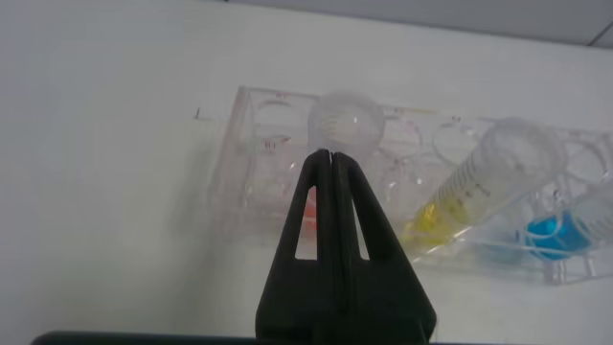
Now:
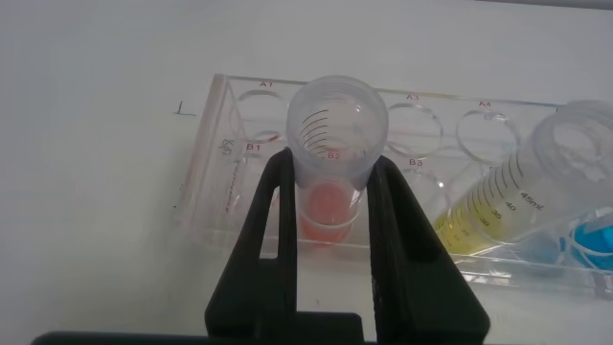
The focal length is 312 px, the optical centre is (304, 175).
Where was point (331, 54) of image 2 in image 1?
[330, 70]
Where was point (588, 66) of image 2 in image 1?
[546, 89]
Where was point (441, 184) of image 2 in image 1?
[419, 181]
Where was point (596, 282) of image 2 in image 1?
[544, 265]
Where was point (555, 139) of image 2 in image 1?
[495, 144]
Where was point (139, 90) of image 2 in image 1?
[159, 96]
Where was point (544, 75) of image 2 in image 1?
[510, 95]
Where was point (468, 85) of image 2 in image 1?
[447, 102]
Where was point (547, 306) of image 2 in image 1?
[505, 285]
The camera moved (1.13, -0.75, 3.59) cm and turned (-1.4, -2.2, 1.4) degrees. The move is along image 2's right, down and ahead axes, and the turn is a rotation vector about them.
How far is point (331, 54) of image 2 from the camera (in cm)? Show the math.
Match in image 1: (330, 70)
Lens distortion: small
Without the rotation = (330, 70) rotated by (1.4, 2.2, -1.4) degrees = (340, 60)
Parallax in x = 340 - 331 = 9 px, too small to triangulate
Depth by eye ≈ 27.0 cm
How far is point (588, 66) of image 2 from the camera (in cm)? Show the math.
Match in image 1: (546, 89)
Lens distortion: small
Without the rotation = (546, 89) rotated by (1.4, 2.2, -1.4) degrees = (565, 72)
Parallax in x = 565 - 588 = -23 px
Pixels from centre = 565 - 304 = 261 px
Depth = (focal length · move right - pixels from centre · move ahead) / parallax = (312 · 1.13 - 261 · 3.59) / (-23) = (352.56 - 936.99) / (-23) = -584.43 / (-23) = 25.4 cm
